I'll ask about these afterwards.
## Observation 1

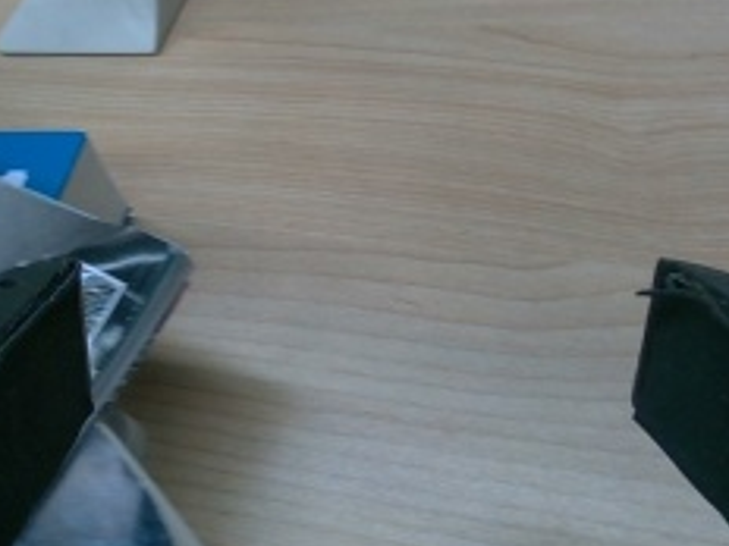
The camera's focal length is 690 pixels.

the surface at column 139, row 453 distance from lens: 7 in
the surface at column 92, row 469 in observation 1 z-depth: 5 in
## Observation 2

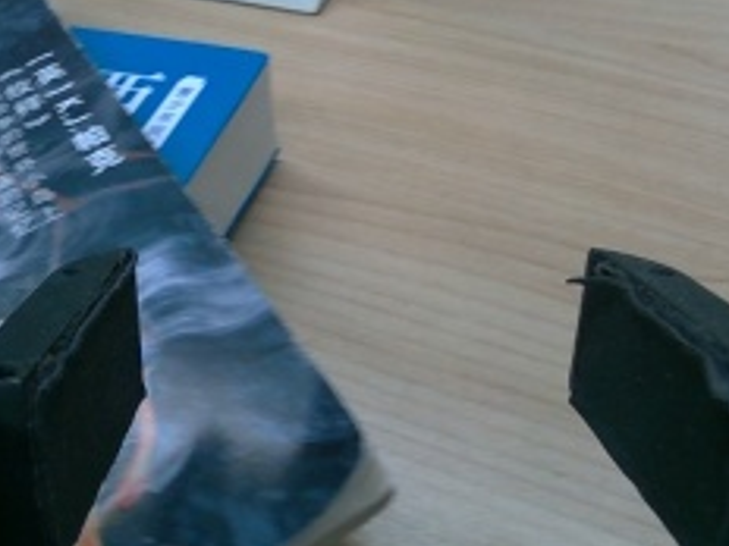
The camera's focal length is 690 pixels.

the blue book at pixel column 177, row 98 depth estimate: 7 in
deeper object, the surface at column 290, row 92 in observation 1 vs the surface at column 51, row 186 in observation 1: The surface at column 290, row 92 in observation 1
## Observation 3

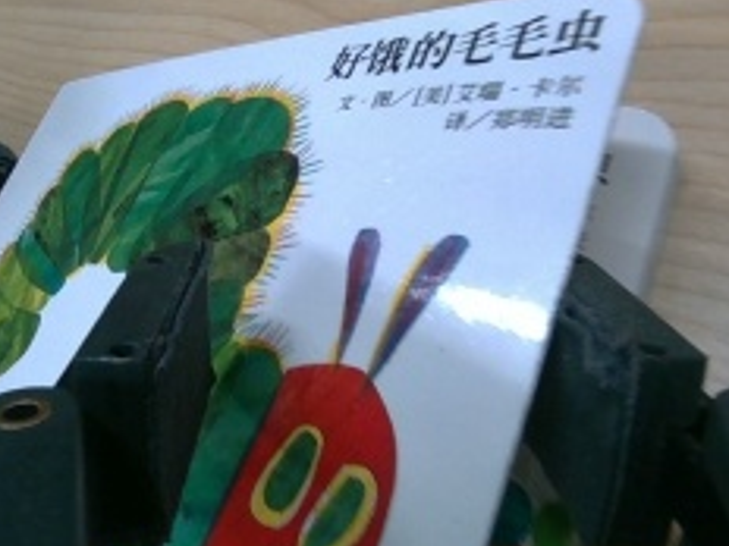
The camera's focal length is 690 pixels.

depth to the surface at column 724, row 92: 5 in
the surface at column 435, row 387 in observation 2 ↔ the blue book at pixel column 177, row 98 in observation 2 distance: 4 in
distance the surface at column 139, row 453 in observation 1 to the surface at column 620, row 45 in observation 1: 8 in
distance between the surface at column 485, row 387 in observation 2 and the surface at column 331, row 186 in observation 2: 3 in
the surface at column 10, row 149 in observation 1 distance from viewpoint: 7 in
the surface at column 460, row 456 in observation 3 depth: 3 in
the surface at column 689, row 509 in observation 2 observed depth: 3 in
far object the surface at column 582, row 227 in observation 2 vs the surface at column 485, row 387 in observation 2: The surface at column 582, row 227 in observation 2
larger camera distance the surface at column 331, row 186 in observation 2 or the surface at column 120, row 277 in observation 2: The surface at column 331, row 186 in observation 2
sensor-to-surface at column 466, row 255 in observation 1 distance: 8 in
